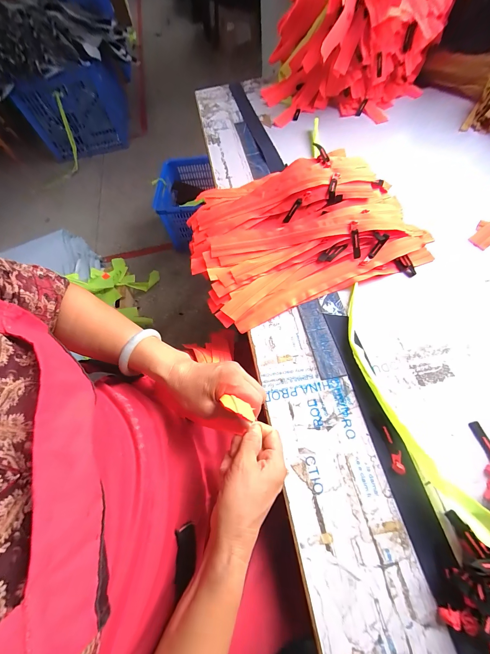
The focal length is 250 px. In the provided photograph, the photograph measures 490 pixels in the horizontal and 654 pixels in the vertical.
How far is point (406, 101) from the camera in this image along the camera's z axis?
717 millimetres

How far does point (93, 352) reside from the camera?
323mm

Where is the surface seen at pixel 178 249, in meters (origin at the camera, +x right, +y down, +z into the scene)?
(-0.389, -0.457, 1.463)

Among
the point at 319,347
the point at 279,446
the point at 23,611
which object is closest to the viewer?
the point at 23,611

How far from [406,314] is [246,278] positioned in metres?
0.271

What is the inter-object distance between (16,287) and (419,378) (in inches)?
20.23

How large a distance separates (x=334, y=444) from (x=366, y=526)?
8.9cm

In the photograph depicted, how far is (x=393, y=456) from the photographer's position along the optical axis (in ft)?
1.026

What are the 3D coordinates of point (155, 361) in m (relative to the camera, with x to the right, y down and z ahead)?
(-0.111, 0.043, 0.309)

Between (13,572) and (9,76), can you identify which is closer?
(13,572)

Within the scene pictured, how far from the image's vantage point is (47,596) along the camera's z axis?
0.434 feet

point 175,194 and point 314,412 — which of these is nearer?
point 314,412

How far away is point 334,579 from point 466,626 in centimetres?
12.4

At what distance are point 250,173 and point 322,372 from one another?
50.3 cm

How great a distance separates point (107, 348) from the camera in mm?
326

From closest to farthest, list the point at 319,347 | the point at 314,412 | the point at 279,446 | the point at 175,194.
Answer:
the point at 279,446
the point at 314,412
the point at 319,347
the point at 175,194

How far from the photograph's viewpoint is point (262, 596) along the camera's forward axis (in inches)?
11.68

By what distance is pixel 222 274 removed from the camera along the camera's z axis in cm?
45.0

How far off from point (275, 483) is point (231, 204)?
1.581 feet

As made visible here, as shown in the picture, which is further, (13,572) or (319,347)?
(319,347)

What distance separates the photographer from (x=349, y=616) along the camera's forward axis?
0.843 ft

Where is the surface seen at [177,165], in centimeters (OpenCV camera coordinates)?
(-38.2, -91.4, 140.3)

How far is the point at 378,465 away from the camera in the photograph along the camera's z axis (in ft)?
1.032
